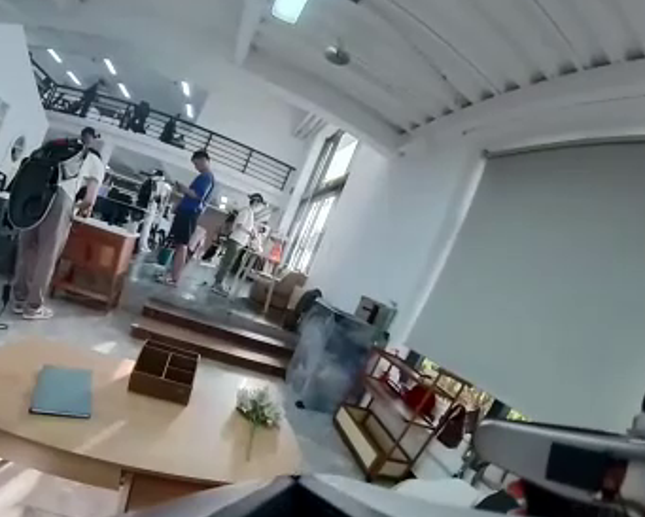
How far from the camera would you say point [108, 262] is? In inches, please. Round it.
81 in
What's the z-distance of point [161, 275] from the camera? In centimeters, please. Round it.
323 cm
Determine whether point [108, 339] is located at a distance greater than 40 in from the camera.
yes
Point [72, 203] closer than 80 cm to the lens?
no
